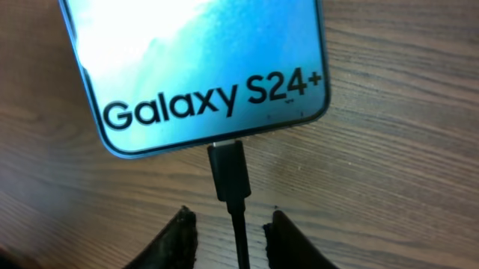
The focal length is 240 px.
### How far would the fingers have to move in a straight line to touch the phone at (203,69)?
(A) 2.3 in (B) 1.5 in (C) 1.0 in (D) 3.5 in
A

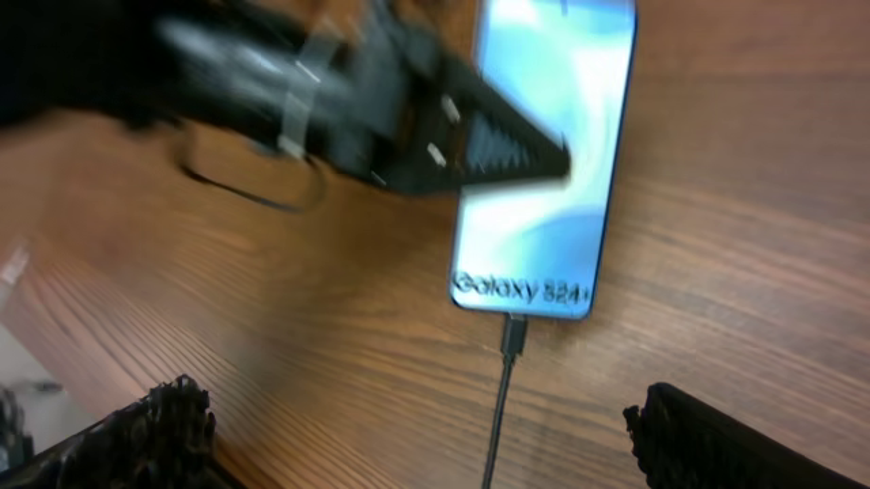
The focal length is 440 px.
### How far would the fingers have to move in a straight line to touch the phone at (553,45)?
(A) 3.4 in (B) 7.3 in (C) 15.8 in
B

